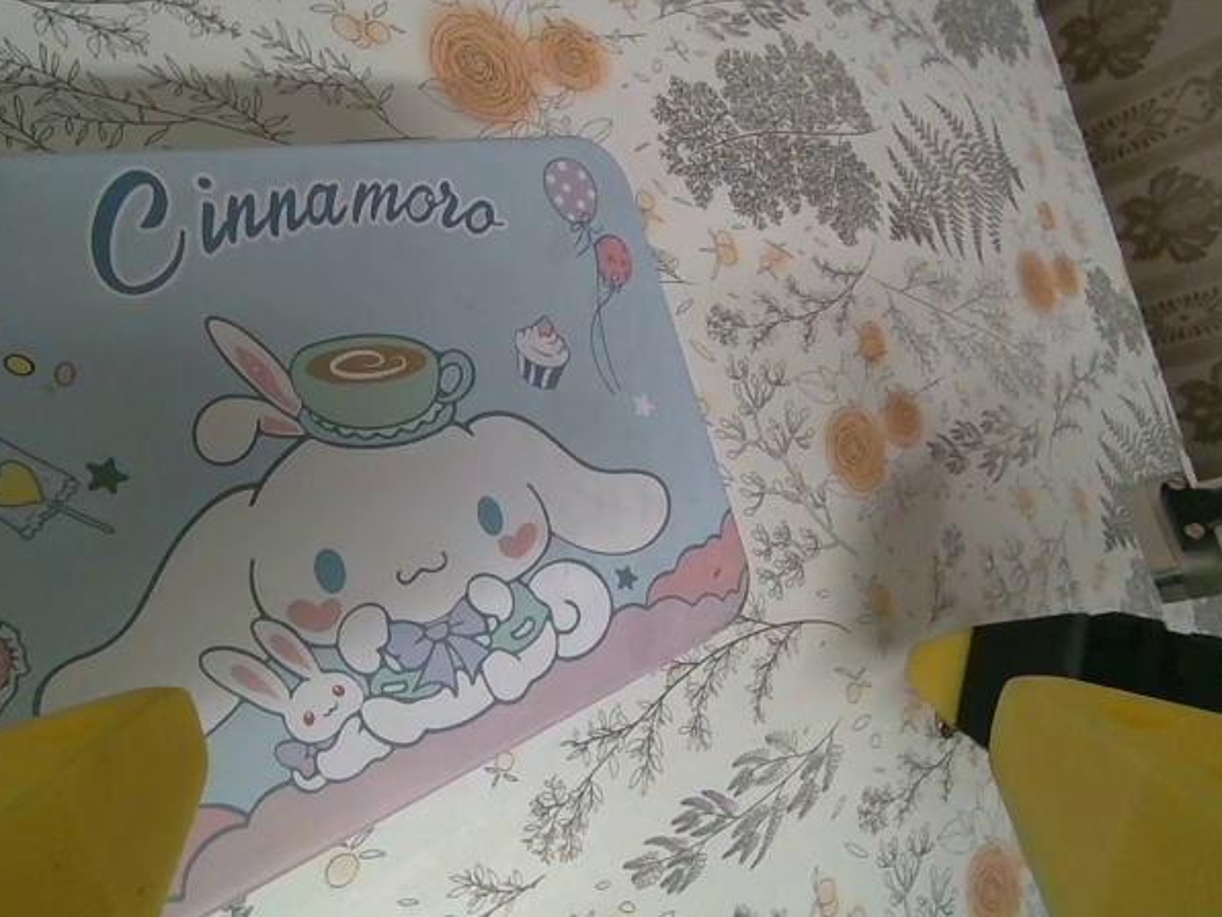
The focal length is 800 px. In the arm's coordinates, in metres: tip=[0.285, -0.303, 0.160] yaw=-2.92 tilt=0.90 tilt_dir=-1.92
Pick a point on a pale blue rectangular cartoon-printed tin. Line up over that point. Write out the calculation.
Pale blue rectangular cartoon-printed tin: pixel (318, 440)
Where the gripper would land: (390, 694)
Offset right in the image ~ -0.017 m
Offset up in the image ~ 0.047 m
Image right, in the arm's axes = (cos(yaw), sin(yaw)) = (cos(-2.92), sin(-2.92)) = (-0.976, -0.220)
Image up, in the arm's axes = (-sin(yaw), cos(yaw)) = (0.220, -0.976)
Move = offset right * image right + offset up * image up = -0.017 * (-0.976, -0.220) + 0.047 * (0.220, -0.976) = (0.027, -0.042) m
Goal = tip + move = (0.285, -0.303) + (0.027, -0.042) = (0.312, -0.345) m
Distance to move = sqrt(0.027**2 + (-0.042)**2) = 0.050 m
Lined up already (within 0.02 m)? 0.050 >= 0.02, so no
